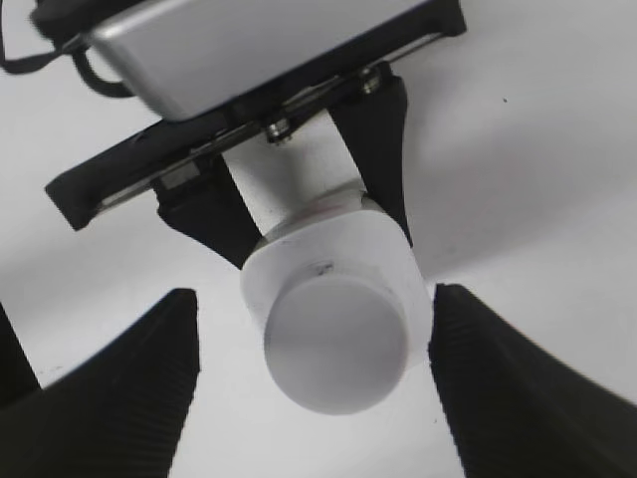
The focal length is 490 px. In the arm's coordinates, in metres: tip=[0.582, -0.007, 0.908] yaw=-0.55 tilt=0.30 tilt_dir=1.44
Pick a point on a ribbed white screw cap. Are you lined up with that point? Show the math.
Ribbed white screw cap: pixel (334, 344)
Spot straight below the gripper: (318, 314)
Gap right in the image ≈ 0.004 m
Gap up in the image ≈ -0.007 m
Image right, in the arm's axes = (cos(yaw), sin(yaw)) = (cos(-0.55), sin(-0.55)) = (0.853, -0.523)
Image up, in the arm's axes = (-sin(yaw), cos(yaw)) = (0.523, 0.853)
Move = gap right × image right + gap up × image up = 0.004 × (0.853, -0.523) + (-0.007) × (0.523, 0.853) = (0.000, -0.008) m
New position = tip + move = (0.582, -0.007) + (0.000, -0.008) = (0.582, -0.015) m
Distance to move = √(0.000² + (-0.008)²) = 0.008 m
Lined up (within 0.02 m)? 0.008 < 0.02, so yes
